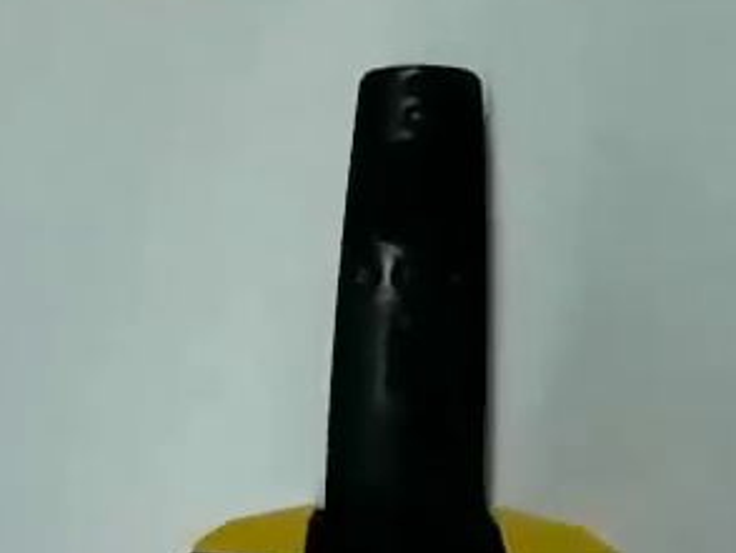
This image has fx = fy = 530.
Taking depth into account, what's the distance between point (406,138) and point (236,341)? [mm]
73
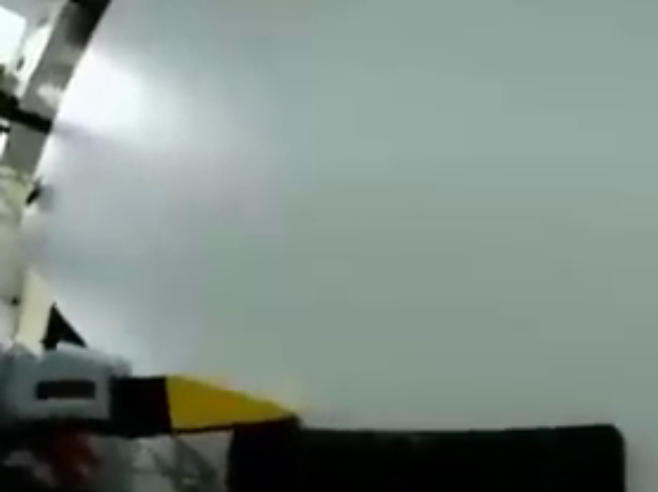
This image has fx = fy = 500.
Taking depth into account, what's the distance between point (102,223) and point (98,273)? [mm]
47
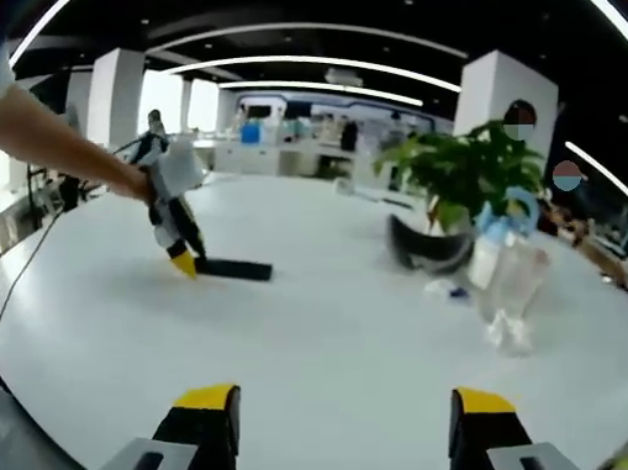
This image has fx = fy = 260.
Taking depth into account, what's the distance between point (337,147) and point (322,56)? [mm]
2093
